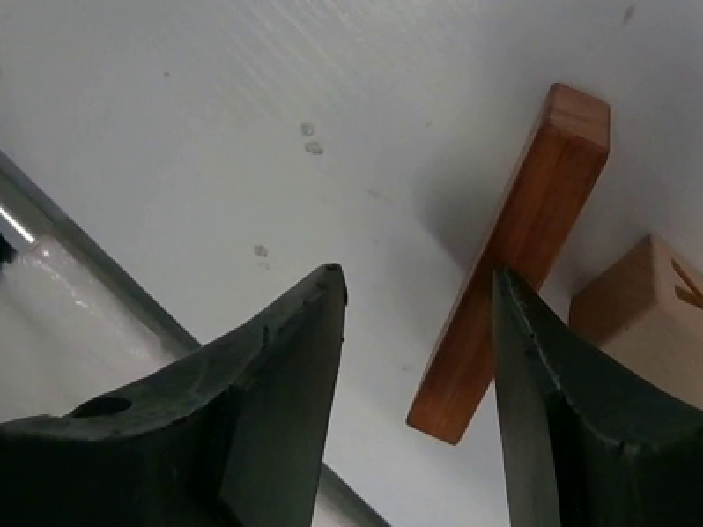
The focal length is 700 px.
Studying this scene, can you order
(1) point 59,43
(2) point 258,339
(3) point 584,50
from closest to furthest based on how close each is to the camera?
(2) point 258,339, (3) point 584,50, (1) point 59,43

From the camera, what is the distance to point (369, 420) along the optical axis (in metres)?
0.227

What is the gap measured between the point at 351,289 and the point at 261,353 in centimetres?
10.3

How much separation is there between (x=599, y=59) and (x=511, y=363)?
0.249ft

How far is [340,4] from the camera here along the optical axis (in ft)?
0.519

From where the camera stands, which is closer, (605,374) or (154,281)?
(605,374)

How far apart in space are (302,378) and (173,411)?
0.037 m

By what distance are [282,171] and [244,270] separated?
3.8 centimetres

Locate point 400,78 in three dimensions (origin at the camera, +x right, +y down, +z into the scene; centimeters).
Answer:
(1.2, -4.4, 16.3)

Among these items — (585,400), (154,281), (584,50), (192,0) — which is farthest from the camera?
(154,281)

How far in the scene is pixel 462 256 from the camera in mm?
183

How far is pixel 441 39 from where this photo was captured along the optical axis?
154mm

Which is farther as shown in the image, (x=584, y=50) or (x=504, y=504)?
(x=504, y=504)

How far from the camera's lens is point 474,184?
0.171 meters

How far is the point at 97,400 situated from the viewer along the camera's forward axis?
8.6 centimetres

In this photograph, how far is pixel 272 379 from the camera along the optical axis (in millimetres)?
96

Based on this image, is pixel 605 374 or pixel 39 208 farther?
pixel 39 208

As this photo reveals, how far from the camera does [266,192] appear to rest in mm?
194

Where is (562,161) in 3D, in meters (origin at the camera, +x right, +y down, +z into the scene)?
(0.041, -0.020, 0.131)

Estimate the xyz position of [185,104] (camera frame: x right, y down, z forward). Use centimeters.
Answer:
(-4.4, -4.2, 18.8)

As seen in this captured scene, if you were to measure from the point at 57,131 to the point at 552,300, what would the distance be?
0.148 meters

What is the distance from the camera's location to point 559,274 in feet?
0.574

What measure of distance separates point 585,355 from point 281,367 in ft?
0.139
